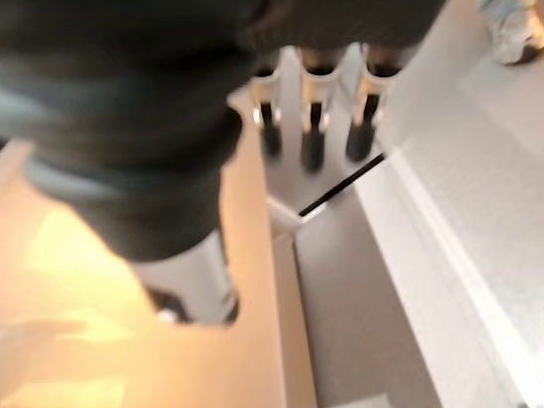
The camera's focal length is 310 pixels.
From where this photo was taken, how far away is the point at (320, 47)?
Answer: 3.0 inches.
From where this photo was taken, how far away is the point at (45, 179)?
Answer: 2.4 inches.
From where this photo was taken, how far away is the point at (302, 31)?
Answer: 2.6 inches.
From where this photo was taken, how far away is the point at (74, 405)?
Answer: 6.6 inches.
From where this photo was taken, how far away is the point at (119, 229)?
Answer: 3.0 inches.
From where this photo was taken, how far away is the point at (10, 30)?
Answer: 2.5 inches.
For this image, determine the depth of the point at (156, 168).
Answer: 2.5 inches.
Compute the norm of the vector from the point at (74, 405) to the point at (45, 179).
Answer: 6.7 inches.
